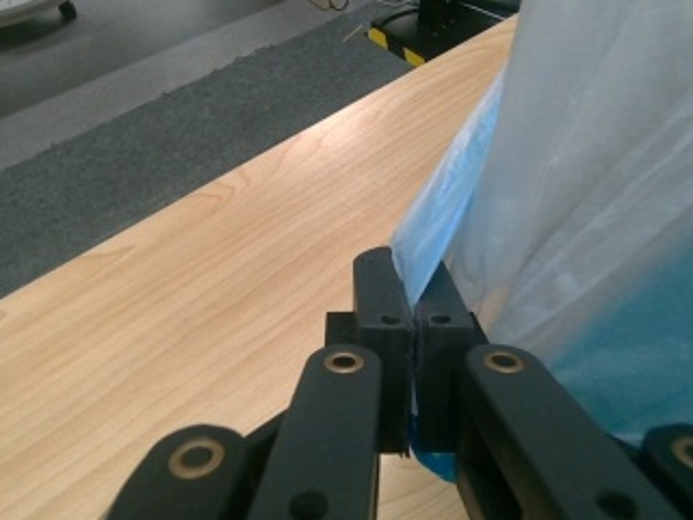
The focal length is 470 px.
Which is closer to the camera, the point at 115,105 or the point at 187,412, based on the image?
the point at 187,412

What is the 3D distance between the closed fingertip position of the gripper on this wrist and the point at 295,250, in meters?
0.210

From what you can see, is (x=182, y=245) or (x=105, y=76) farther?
(x=105, y=76)

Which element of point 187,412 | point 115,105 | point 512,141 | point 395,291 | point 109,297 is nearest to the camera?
point 395,291

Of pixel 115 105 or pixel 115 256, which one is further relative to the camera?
pixel 115 105

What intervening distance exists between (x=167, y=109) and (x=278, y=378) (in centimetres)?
120.7

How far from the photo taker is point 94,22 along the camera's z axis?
1.518m

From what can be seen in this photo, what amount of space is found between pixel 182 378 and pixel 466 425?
0.227 meters

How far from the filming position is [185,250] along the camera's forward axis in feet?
1.045

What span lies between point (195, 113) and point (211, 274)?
109.6cm

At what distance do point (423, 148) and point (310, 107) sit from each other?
981mm

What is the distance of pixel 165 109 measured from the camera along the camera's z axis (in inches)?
50.46

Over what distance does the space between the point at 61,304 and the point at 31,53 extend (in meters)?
1.528

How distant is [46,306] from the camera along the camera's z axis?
29.4cm

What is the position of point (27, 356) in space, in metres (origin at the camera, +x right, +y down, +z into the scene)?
(-0.189, 0.057, 0.276)

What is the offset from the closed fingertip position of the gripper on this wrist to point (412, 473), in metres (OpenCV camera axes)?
(0.025, 0.103, 0.128)

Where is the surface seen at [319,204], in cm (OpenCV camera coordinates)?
(-2.0, -4.0, 34.1)

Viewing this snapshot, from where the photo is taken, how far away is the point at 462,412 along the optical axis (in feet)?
0.256

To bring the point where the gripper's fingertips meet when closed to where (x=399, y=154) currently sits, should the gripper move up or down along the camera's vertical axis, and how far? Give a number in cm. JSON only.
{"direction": "up", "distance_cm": 9.0}

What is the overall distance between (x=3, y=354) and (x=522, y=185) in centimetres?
30.3

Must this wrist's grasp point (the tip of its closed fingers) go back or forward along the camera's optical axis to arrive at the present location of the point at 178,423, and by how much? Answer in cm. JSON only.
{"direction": "forward", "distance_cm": 14.1}

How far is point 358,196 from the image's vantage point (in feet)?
1.133

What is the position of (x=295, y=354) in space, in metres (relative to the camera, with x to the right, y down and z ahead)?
(-0.030, 0.055, 0.277)

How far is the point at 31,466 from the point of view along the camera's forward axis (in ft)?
0.795

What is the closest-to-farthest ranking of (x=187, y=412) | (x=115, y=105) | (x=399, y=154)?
1. (x=187, y=412)
2. (x=399, y=154)
3. (x=115, y=105)

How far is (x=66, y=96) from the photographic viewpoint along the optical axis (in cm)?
131.8

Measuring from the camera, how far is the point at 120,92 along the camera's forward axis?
132.5 cm
